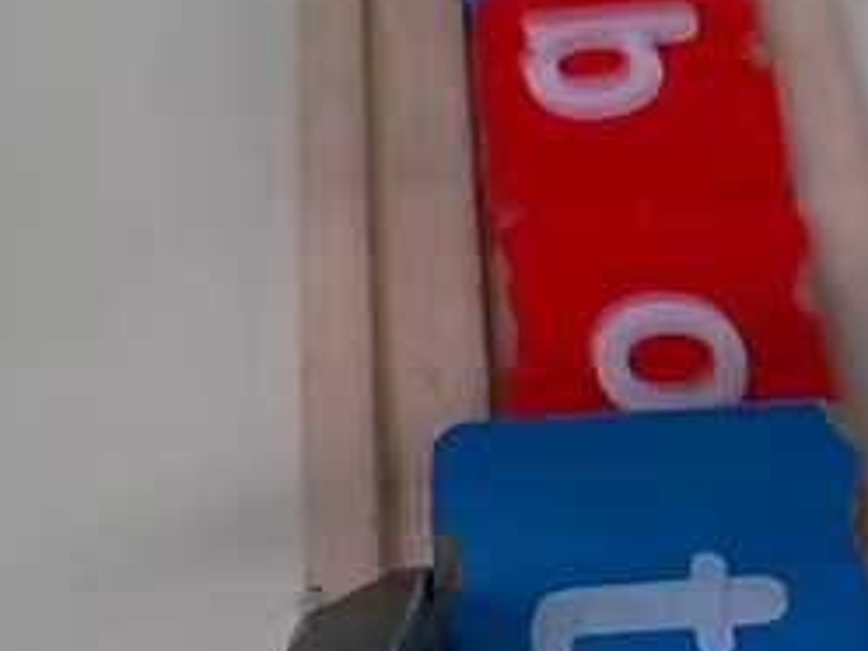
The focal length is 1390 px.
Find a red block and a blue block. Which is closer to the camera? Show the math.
Red block: at (642, 309), depth: about 13.0 cm
Blue block: at (666, 631), depth: about 9.3 cm
Comparison: 9.3 < 13.0
Closer: blue block
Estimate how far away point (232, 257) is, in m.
0.142
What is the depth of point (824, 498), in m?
0.096
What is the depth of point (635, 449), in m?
0.100
